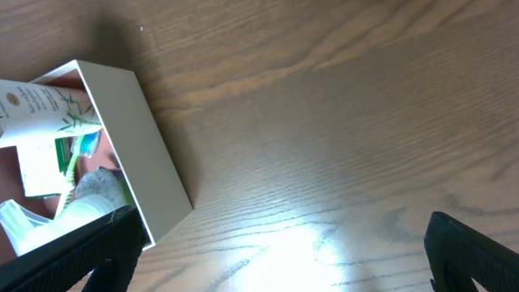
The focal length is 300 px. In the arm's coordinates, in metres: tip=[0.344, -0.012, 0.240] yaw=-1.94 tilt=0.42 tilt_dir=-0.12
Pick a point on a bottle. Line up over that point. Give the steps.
Bottle: at (37, 110)
Where the gripper would land: (303, 152)
Offset right in the picture ≈ -0.226 m
Offset up in the picture ≈ 0.043 m
Picture right, in the arm's axes = (cos(yaw), sin(yaw)) = (cos(-1.94), sin(-1.94)) = (-0.361, -0.933)
Picture up, in the arm's axes = (-sin(yaw), cos(yaw)) = (0.933, -0.361)
Move = offset right · picture right + offset up · picture up = -0.226 · (-0.361, -0.933) + 0.043 · (0.933, -0.361) = (0.122, 0.195) m
Goal = tip + move = (0.344, -0.012) + (0.122, 0.195) = (0.466, 0.183) m
Length of the move = √(0.122² + 0.195²) = 0.230 m
Lined up before the move (within 0.02 m)? 0.230 ≥ 0.02, so no
